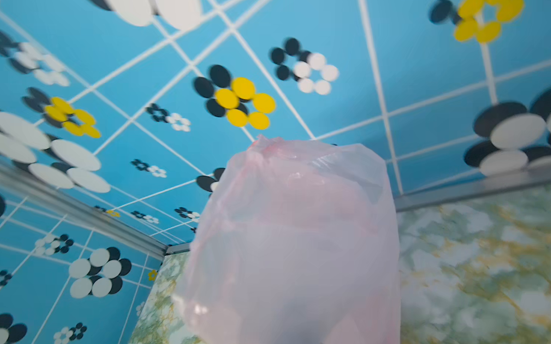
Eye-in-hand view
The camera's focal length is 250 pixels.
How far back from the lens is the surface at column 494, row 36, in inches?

~9.2in

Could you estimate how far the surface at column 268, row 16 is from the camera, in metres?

~0.270m

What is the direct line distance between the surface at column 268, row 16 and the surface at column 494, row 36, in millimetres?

~232mm

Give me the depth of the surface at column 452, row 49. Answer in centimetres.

~25.2cm

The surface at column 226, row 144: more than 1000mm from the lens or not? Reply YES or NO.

NO

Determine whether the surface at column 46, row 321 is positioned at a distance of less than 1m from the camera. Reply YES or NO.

YES

